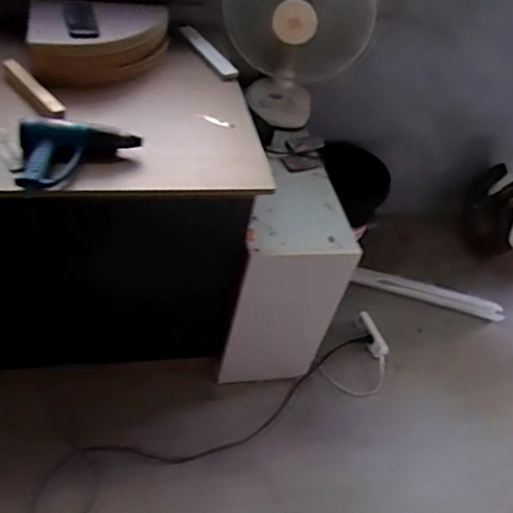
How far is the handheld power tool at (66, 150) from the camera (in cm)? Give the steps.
Edges: (19, 143), (142, 143)
Real size across the line of sight ≈ 27.1 cm
Apparent size = 142 − 19 = 123 px
Focal length ≈ 590 px
Depth = focal length × real size / apparent size = 590 × 27.1 / 123 = 130.0 cm
